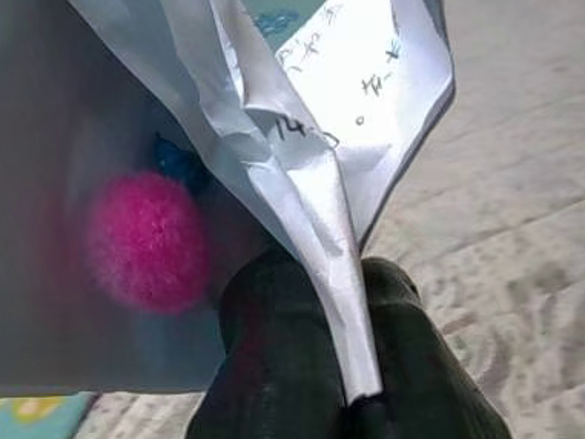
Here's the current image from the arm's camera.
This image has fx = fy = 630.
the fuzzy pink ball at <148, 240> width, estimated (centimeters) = 1.9
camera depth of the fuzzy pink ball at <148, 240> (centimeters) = 9.9
